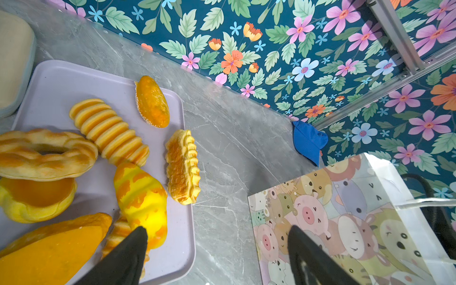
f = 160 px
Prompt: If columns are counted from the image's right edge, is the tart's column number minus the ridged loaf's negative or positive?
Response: positive

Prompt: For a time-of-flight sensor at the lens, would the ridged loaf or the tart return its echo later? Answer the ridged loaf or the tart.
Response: the ridged loaf

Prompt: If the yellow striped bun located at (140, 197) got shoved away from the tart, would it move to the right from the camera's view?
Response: yes

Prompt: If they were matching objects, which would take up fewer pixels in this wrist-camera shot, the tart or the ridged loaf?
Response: the ridged loaf

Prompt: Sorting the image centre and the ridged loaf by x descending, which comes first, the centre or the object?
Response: the centre

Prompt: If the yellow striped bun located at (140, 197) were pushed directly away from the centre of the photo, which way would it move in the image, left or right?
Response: left

